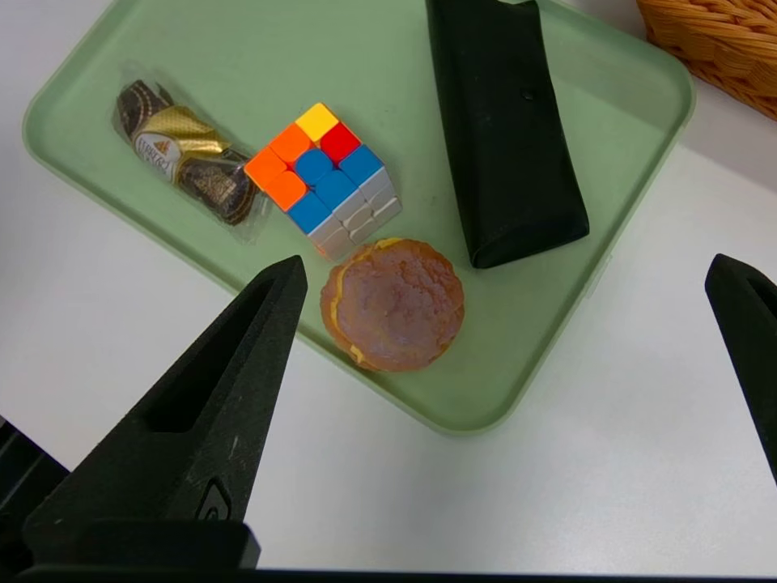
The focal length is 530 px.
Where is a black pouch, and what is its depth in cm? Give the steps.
Pixel: (503, 129)
Edges: (444, 137), (558, 110)
Span in pixels = √((558 - 444)² + (137 - 110)²) = 117 px
Real span ≈ 6.7 cm
Distance from the camera = focal length · real span / span in pixels = 530 · 6.7 / 117 = 30.4 cm
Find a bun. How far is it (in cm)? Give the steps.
Pixel: (392, 304)
Edges: (339, 346), (452, 266)
Span in pixels = √((452 - 339)² + (346 - 266)²) = 138 px
Real span ≈ 7.3 cm
Distance from the camera = focal length · real span / span in pixels = 530 · 7.3 / 138 = 28.0 cm
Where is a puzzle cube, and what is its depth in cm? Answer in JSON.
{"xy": [326, 174], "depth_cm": 27.7}
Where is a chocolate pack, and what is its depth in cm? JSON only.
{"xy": [180, 159], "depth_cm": 31.1}
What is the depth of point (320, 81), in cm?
35.2
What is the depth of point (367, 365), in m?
0.279
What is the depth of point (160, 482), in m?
0.064
